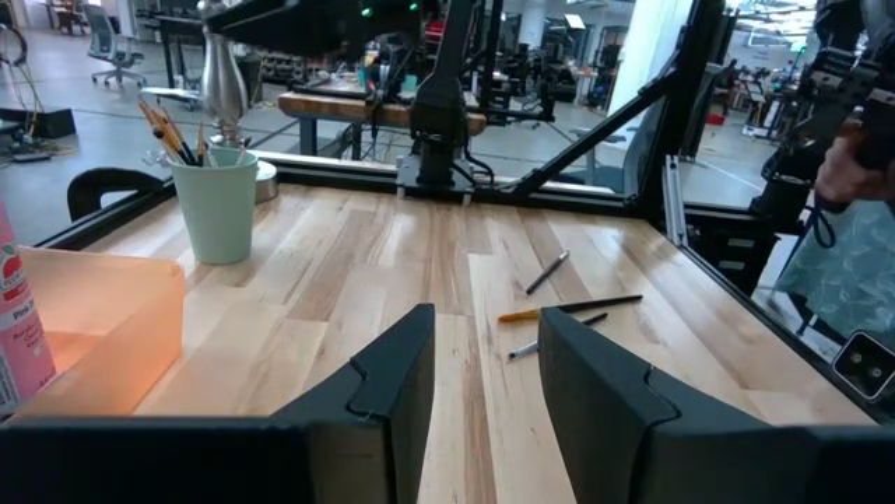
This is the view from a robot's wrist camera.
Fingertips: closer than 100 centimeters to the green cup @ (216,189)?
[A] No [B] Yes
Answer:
B
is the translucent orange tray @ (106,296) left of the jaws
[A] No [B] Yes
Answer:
B
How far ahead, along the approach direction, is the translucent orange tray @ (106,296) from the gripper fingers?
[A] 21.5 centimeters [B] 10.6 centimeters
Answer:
A
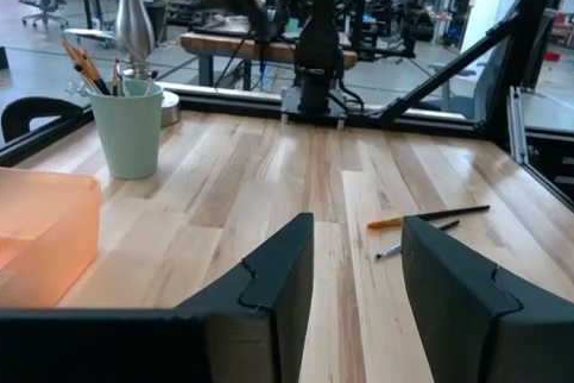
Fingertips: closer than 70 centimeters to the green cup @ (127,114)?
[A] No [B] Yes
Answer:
B
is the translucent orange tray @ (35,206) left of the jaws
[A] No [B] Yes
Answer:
B
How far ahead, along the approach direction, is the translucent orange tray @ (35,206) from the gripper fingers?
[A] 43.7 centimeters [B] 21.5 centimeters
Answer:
B
